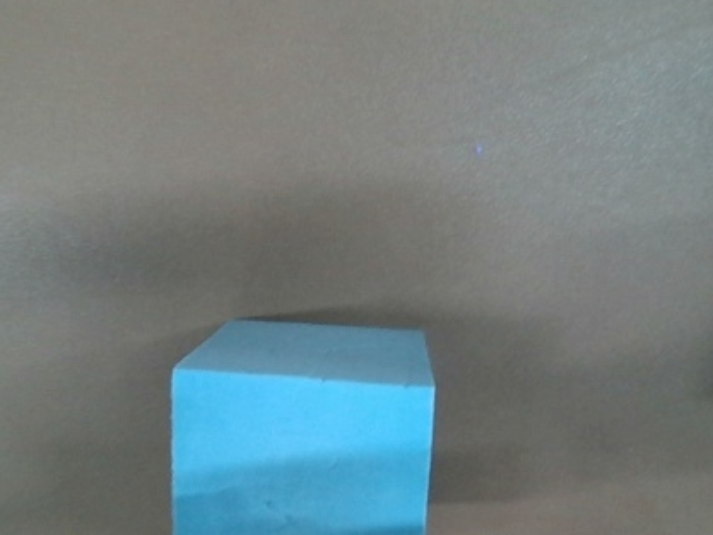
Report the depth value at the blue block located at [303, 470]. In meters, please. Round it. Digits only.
0.14
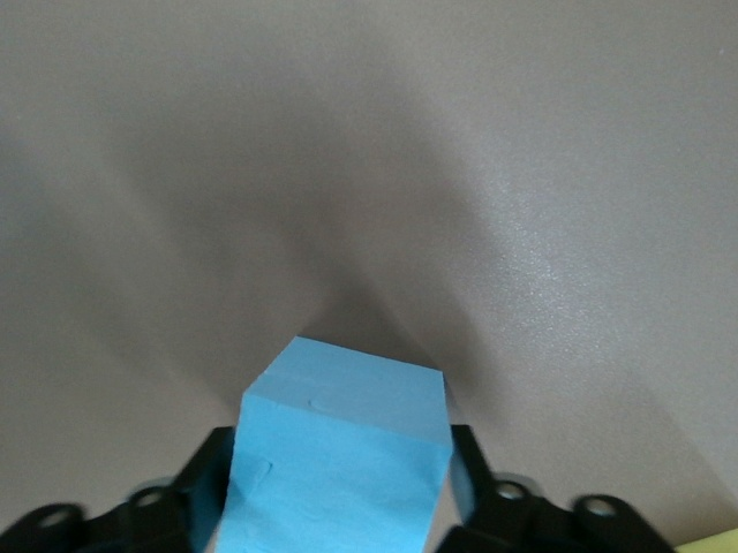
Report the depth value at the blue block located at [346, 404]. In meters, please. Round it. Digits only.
0.12
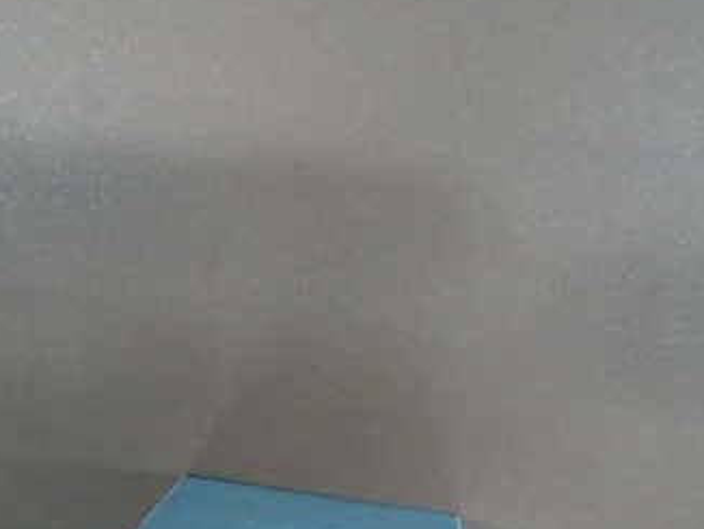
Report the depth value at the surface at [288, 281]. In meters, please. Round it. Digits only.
0.17
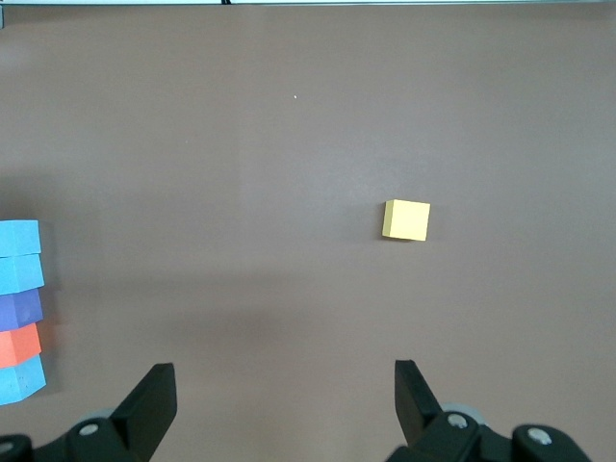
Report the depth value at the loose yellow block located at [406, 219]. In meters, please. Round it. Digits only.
0.61
